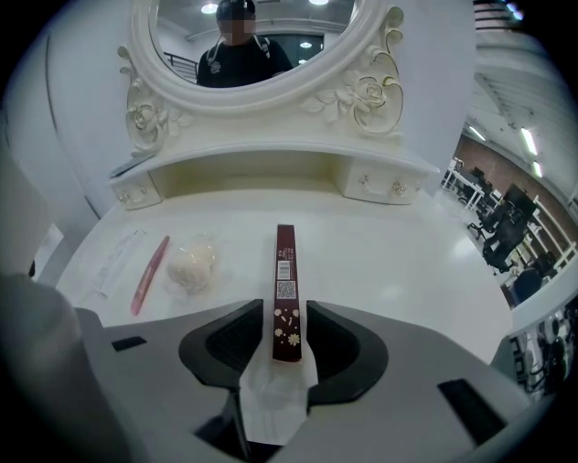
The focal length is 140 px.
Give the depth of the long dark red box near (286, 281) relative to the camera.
The long dark red box near (286, 281) sits about 11.3 centimetres away.
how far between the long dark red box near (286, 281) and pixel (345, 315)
Roughly 5.3 centimetres in a straight line.
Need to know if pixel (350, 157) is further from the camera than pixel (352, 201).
Nope.
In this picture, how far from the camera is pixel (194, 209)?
Pixel (194, 209) sits about 21.8 centimetres away.
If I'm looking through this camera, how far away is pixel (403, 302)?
Close to 10.9 centimetres.
